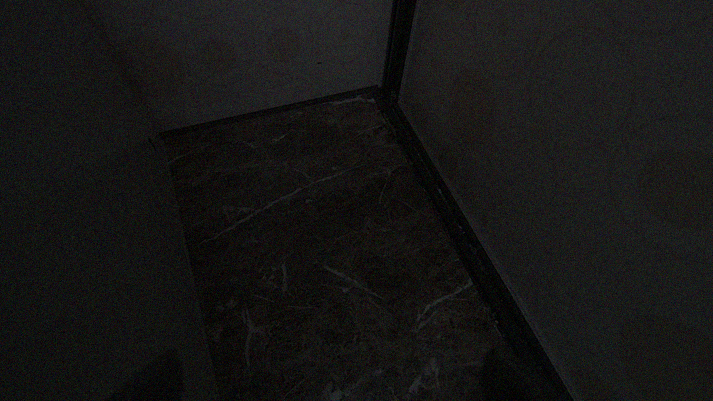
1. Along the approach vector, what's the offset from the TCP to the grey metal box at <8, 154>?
Approx. 11.7 cm
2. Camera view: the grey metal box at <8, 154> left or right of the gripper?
Left
